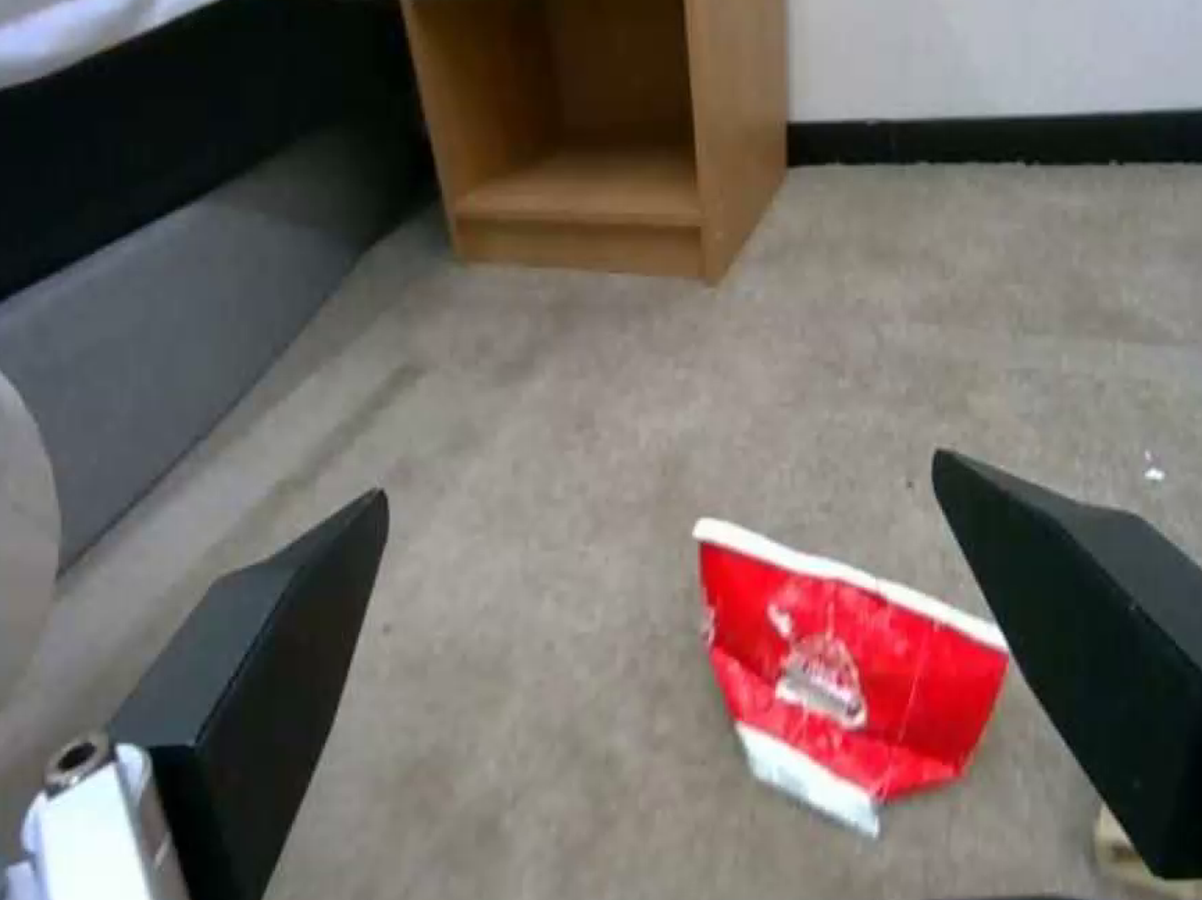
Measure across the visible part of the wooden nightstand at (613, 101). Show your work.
True size: about 49.3 cm
Edges: (423, 101), (787, 101)
Size in pixels = 787 - 423 = 364 px
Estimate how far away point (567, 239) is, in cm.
88.4
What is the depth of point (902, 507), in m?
0.500
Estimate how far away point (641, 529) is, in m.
0.533
